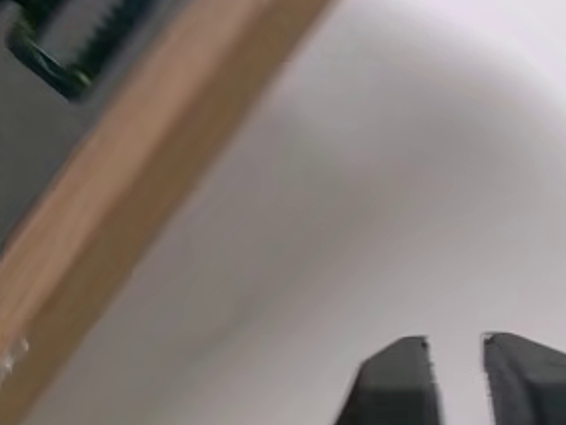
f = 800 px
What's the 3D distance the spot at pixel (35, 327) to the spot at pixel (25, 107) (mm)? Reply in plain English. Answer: distance from the spot at pixel (35, 327) to the spot at pixel (25, 107) is roughly 34 millimeters
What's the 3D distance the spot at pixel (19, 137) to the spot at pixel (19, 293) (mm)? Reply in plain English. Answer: distance from the spot at pixel (19, 137) to the spot at pixel (19, 293) is roughly 24 millimeters
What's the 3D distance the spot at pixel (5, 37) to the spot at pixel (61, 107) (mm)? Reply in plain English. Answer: distance from the spot at pixel (5, 37) to the spot at pixel (61, 107) is roughly 16 millimeters
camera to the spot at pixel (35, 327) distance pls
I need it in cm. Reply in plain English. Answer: Relative to the camera, the spot at pixel (35, 327) sits at a depth of 11.8 centimeters.
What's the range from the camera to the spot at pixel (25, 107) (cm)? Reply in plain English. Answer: The distance between the lens and the spot at pixel (25, 107) is 12.6 centimeters.
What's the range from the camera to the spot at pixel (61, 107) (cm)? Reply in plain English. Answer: The spot at pixel (61, 107) appears at a camera distance of 12.4 centimeters.
